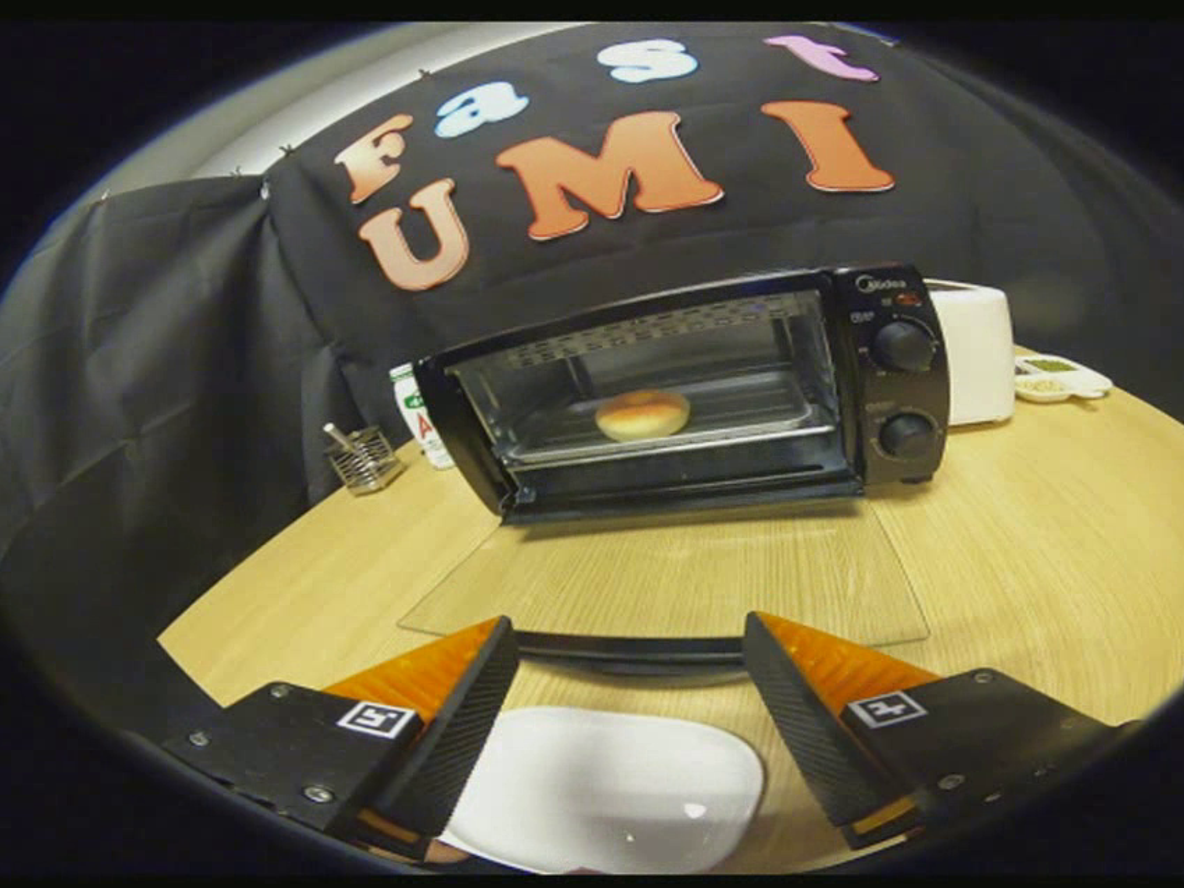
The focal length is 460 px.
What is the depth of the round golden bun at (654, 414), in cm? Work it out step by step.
Physical size ~ 7.1 cm
Opposite edges: (594, 420), (689, 411)
Apparent size = sqrt((689 - 594)**2 + (420 - 411)**2) = 95 px
Distance from the camera = focal length * physical size / apparent size = 460 * 7.1 / 95 = 34.4 cm
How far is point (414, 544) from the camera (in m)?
0.425
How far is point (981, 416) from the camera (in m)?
0.312
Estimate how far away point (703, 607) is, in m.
0.239
